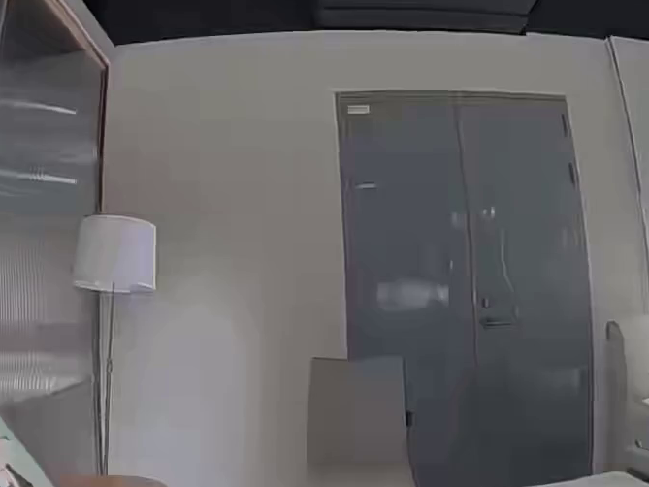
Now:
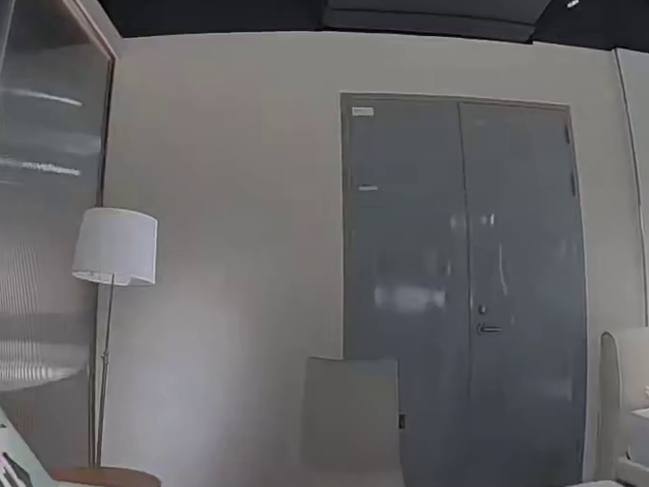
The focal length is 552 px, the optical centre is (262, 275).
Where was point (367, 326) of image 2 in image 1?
[371, 324]
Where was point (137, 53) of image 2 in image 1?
[130, 60]
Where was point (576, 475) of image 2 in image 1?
[586, 467]
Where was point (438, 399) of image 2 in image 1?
[445, 395]
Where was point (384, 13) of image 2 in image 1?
[376, 9]
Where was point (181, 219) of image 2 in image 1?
[181, 224]
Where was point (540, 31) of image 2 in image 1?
[533, 22]
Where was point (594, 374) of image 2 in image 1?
[600, 364]
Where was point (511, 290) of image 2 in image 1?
[514, 283]
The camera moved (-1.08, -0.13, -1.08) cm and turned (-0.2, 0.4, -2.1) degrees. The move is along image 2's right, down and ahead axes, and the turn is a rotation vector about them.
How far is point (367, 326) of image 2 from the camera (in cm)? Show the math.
In image 1: (371, 324)
Lens distortion: small
Without the rotation = (371, 324) rotated by (0.2, -0.4, 2.1) degrees = (365, 326)
Parallax in x = 365 - 367 = -2 px, too small to triangulate
Depth ≈ 293.6 cm
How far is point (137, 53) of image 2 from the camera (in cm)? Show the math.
In image 1: (130, 60)
Lens distortion: too large to triangulate
Depth ≈ 321.4 cm
